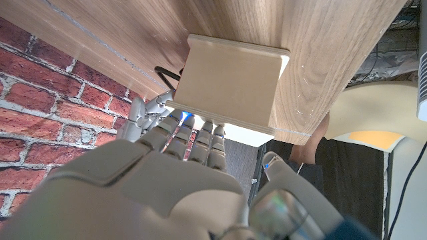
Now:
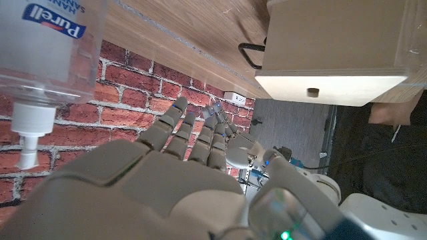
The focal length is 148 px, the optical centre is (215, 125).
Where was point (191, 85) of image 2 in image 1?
[126, 96]
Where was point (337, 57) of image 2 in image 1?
[233, 107]
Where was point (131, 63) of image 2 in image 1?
[38, 53]
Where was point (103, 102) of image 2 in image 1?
out of view
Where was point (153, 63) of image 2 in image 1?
[76, 61]
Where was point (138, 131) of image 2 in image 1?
[29, 142]
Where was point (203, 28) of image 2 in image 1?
[132, 43]
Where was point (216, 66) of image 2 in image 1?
[153, 84]
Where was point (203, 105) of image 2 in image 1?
[139, 121]
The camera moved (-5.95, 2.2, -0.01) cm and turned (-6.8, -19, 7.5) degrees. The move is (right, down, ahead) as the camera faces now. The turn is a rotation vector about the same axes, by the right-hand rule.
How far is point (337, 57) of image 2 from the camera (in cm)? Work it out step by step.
In image 1: (233, 107)
Lens distortion: small, but non-square pixels can throw off triangulation
Depth ≈ 16.6 cm
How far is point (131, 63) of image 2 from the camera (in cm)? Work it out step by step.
In image 1: (38, 53)
Lens distortion: small, but non-square pixels can throw off triangulation
Depth ≈ 55.8 cm
